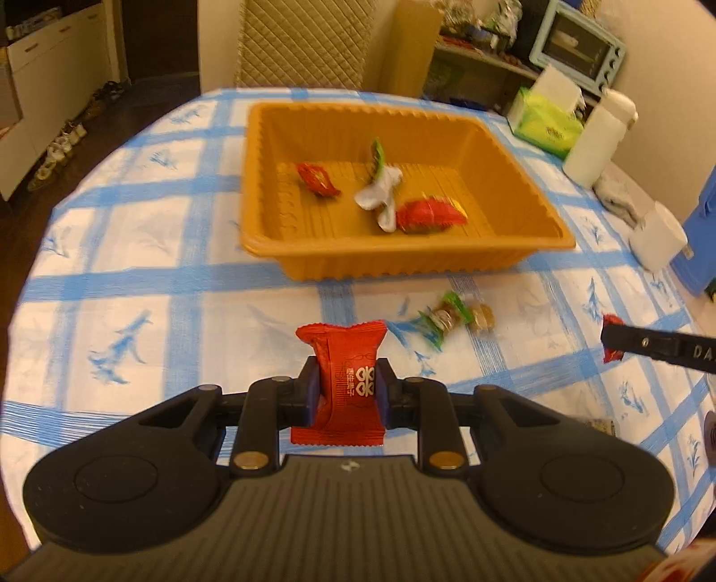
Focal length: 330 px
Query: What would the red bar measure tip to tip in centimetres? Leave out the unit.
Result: 5.8
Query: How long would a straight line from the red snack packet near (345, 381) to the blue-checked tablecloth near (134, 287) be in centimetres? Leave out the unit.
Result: 19.8
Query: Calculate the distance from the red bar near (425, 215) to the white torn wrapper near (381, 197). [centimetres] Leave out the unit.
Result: 4.8
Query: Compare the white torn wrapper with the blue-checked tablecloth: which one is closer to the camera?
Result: blue-checked tablecloth
